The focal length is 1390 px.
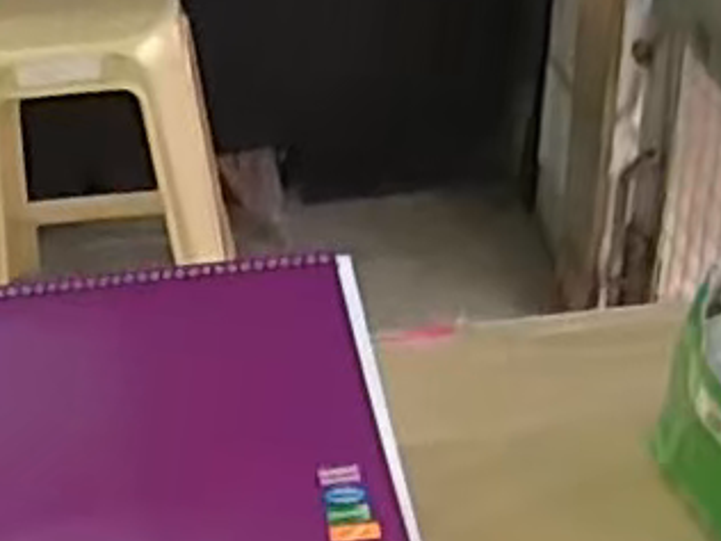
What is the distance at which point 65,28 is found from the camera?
7.118ft

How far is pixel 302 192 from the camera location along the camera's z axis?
9.578ft

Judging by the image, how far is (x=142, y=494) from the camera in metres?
0.57

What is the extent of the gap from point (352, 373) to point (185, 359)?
7.9 cm

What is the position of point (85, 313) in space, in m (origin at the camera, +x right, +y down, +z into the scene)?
(-0.135, 0.021, 0.670)

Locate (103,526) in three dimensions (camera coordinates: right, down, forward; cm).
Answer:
(-10.4, 10.4, 55.5)

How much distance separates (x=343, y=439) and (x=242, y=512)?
0.06 meters

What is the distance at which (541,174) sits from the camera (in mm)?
2904

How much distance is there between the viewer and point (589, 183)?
2.44 meters

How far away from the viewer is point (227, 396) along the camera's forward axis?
616mm

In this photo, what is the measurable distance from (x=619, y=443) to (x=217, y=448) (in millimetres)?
418

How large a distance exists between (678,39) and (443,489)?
59.90 inches

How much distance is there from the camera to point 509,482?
880 millimetres

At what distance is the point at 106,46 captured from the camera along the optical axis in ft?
7.01

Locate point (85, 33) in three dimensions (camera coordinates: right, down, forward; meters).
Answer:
(-0.435, -0.375, 2.158)

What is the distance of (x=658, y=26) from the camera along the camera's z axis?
225.4 centimetres
